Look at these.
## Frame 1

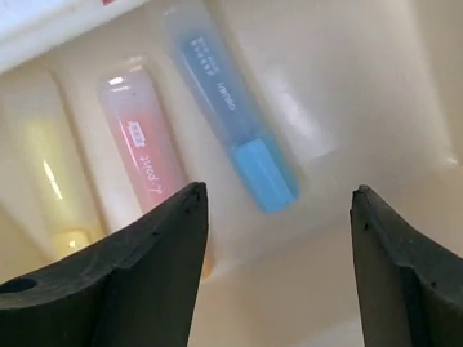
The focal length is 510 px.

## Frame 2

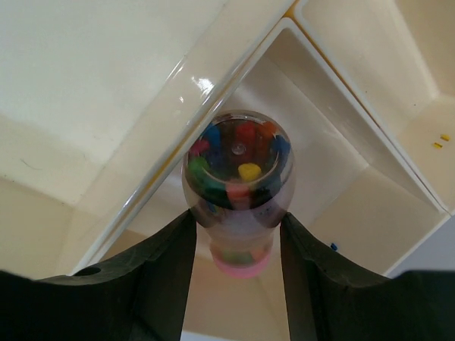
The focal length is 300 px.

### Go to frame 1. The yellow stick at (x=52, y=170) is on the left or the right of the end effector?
Left.

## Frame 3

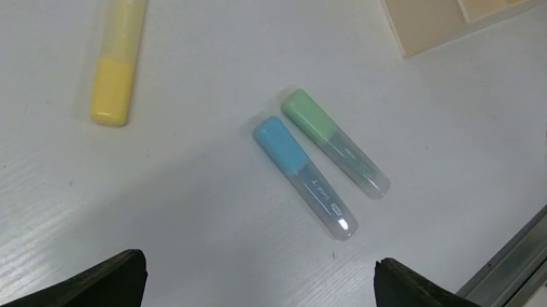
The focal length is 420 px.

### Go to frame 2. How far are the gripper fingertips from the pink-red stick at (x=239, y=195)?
About 4 cm.

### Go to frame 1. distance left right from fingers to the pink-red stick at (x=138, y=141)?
Left: 7 cm.

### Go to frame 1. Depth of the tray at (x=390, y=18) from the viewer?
About 24 cm.

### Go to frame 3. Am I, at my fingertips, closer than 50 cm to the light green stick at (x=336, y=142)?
Yep.

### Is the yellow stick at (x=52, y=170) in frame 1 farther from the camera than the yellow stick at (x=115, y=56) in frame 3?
Nope.

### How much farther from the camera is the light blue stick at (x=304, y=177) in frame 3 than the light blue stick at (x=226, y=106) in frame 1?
11 cm.

